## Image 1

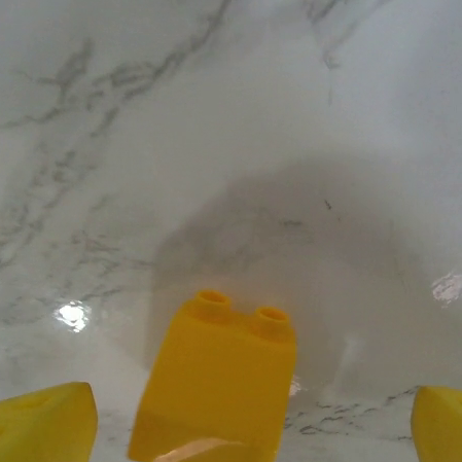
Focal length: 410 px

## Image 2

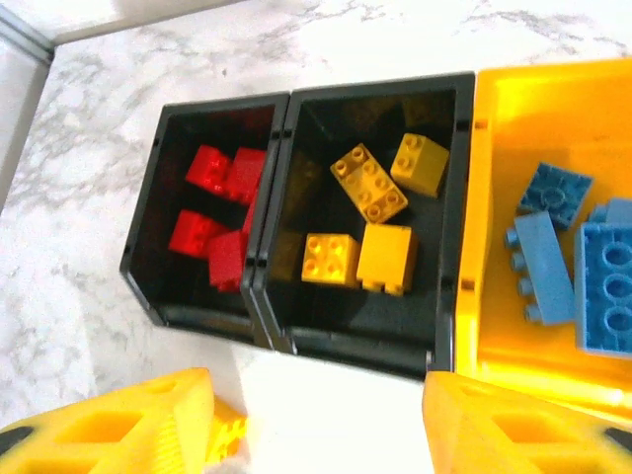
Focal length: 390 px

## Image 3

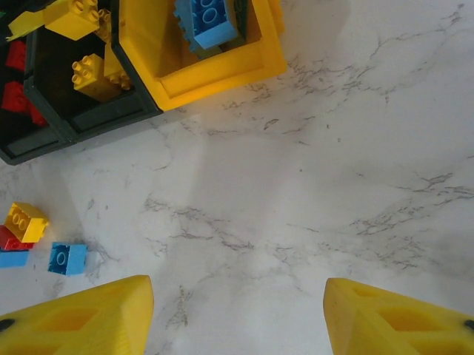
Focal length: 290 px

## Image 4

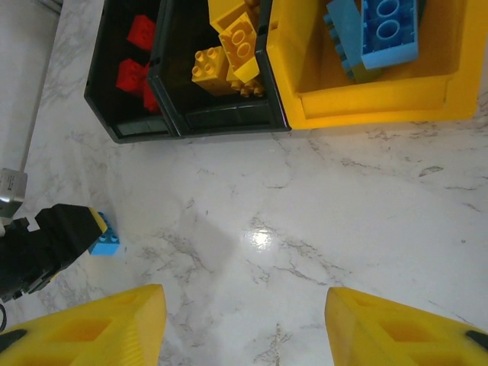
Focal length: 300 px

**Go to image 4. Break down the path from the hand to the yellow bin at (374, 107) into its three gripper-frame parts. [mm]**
86 right / 36 up / 137 forward

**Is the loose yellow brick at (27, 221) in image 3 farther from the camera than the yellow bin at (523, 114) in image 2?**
Yes.

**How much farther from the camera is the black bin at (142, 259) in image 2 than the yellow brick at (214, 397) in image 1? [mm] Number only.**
212

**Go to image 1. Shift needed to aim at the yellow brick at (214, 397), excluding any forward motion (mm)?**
9 left / 4 up

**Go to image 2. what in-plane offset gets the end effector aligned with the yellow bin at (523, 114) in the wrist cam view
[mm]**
123 right / 44 up

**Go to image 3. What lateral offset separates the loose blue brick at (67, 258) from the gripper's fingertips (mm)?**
181 left

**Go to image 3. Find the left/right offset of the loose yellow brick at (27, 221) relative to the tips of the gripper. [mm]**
254 left

